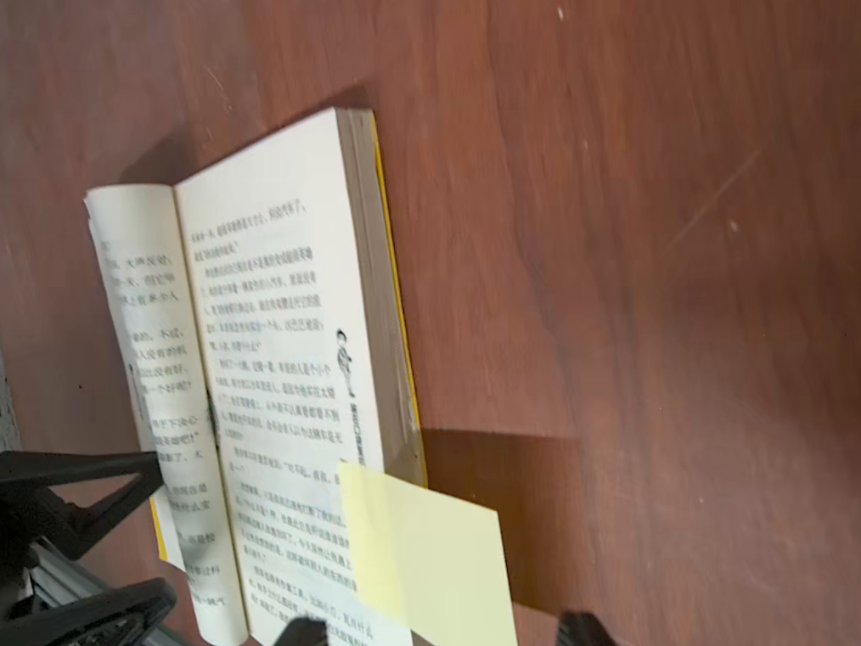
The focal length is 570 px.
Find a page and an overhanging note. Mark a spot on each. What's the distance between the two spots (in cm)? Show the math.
Page: pixel (130, 212), depth ≈ 25.5 cm
Overhanging note: pixel (424, 541), depth ≈ 18.9 cm
Gap in the image plane ≈ 17.5 cm
Depth gap = 25.5 − 18.9 = 6.6 cm
Total distance = √(gap in the image plane² + depth gap²) = √(17.5² + 6.6²) = 18.7 cm
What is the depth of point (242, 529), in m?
0.279
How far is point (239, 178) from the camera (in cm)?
22.5
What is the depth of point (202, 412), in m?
0.276
